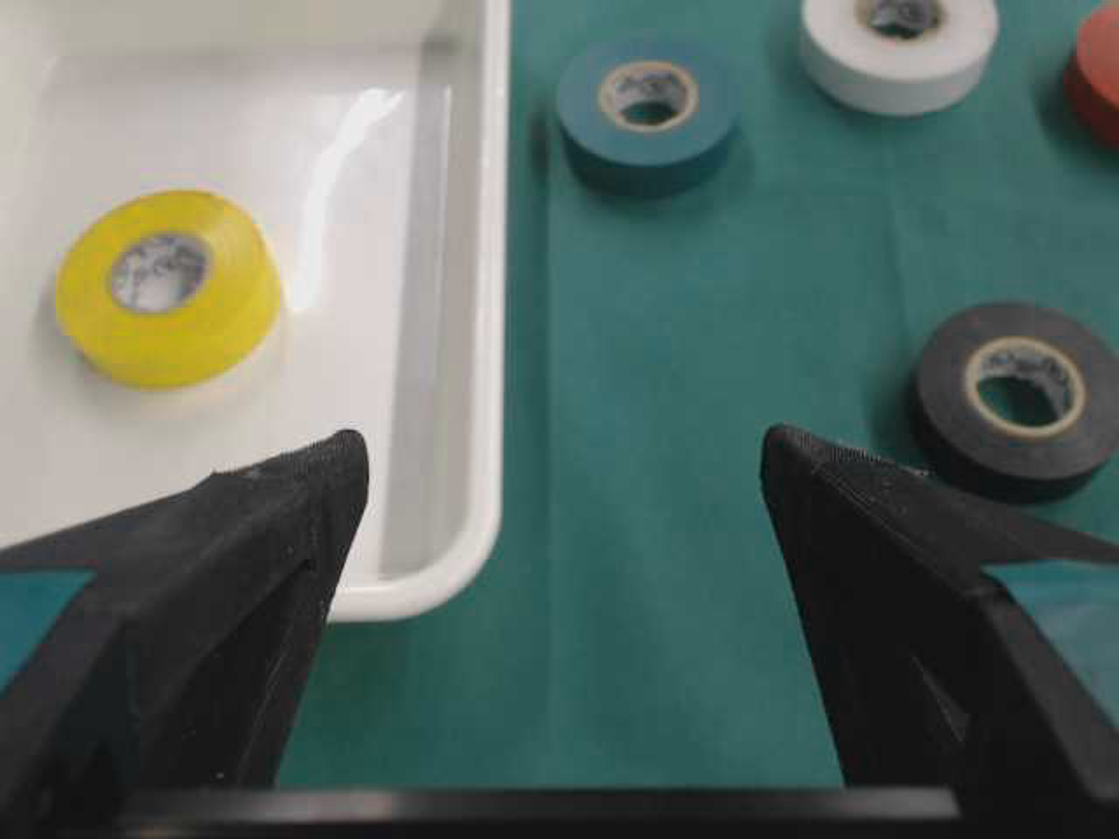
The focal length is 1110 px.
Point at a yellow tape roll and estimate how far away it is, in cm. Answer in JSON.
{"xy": [168, 292], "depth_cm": 40.6}
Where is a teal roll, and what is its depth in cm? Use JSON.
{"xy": [647, 104], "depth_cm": 44.4}
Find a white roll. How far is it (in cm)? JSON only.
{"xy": [876, 70], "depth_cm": 42.9}
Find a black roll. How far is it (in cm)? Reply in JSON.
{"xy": [1000, 458], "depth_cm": 34.5}
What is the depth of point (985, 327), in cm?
36.8
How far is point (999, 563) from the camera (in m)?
0.104
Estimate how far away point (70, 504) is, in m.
0.369
